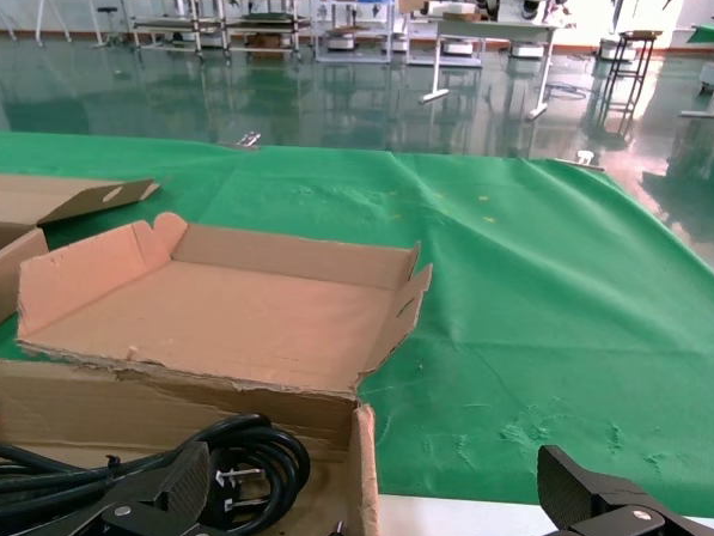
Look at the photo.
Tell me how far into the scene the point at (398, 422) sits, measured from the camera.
about 29.7 cm
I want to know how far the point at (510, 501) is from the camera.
about 25.2 cm
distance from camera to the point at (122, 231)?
about 40.0 cm
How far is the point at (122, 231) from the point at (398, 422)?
about 28.1 cm
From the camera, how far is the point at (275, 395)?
about 26.4 cm
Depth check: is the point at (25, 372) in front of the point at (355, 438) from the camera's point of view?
no
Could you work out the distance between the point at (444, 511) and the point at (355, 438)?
about 6.2 cm
